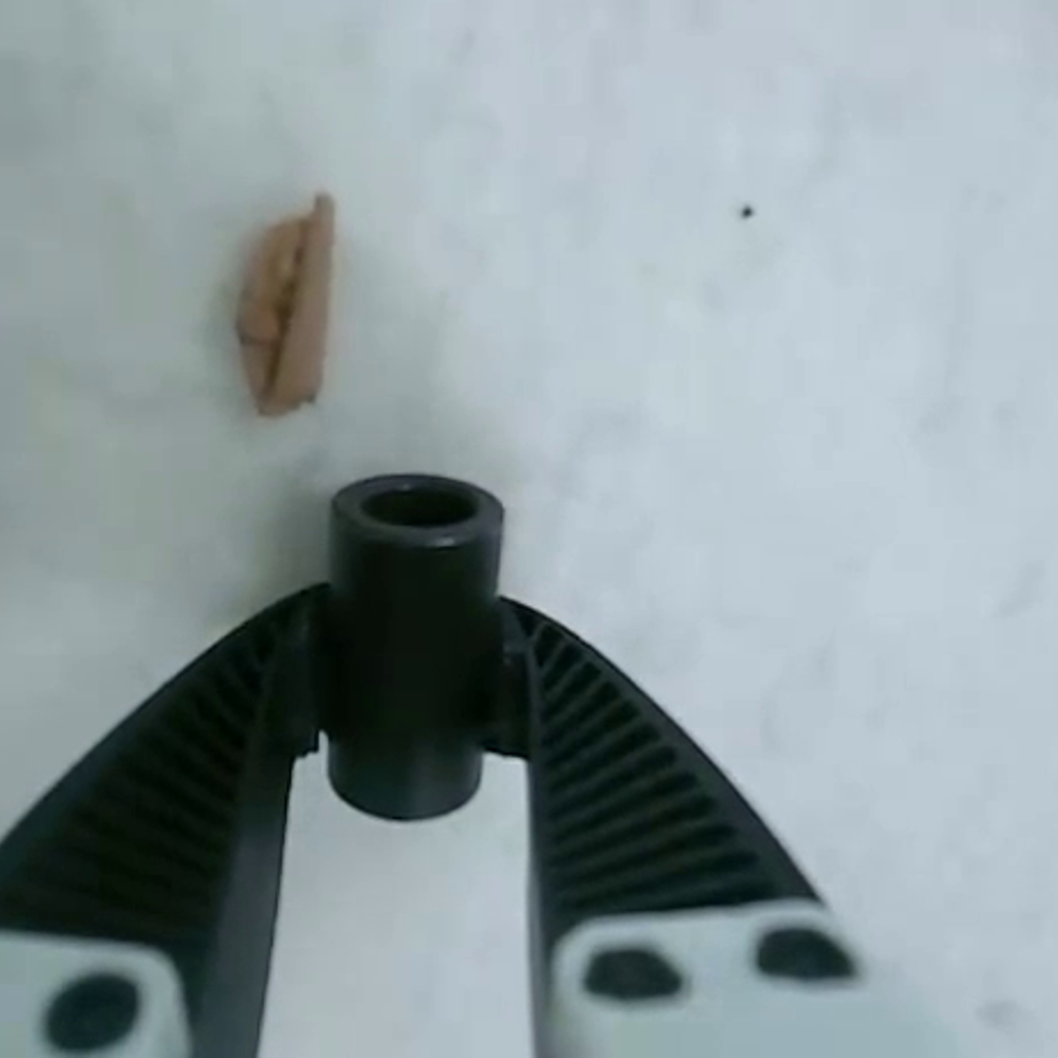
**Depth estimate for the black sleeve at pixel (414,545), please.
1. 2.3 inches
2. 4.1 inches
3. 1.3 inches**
2

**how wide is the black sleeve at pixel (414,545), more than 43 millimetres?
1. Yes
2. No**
2

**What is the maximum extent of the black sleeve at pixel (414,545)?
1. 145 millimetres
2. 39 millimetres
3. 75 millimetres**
2

